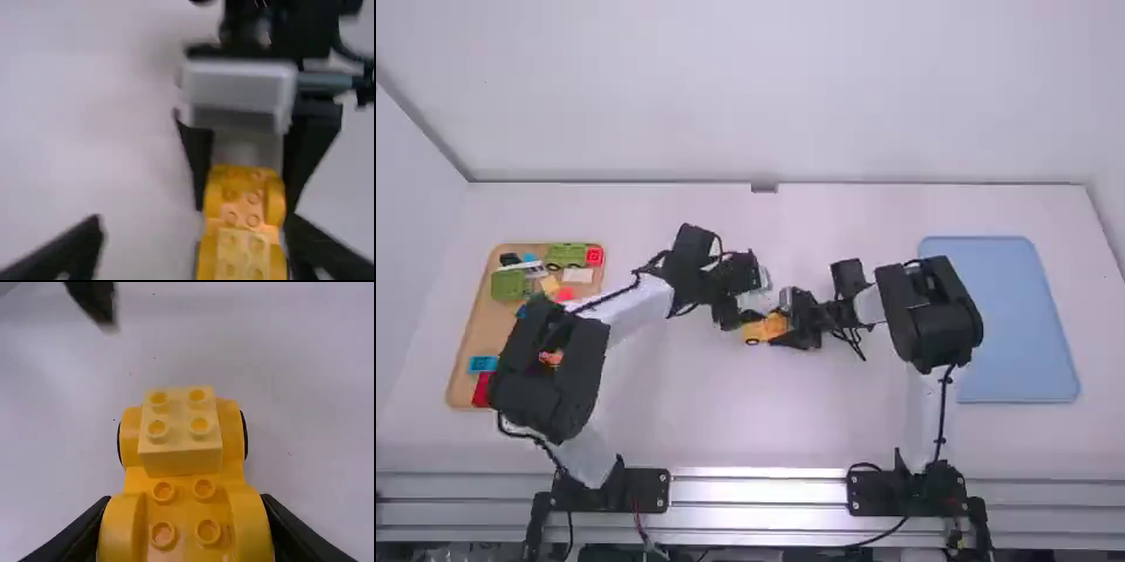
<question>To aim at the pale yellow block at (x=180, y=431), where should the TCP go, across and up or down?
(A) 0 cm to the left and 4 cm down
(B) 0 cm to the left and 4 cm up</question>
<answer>B</answer>
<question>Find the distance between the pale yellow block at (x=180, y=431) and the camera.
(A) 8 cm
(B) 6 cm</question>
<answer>A</answer>
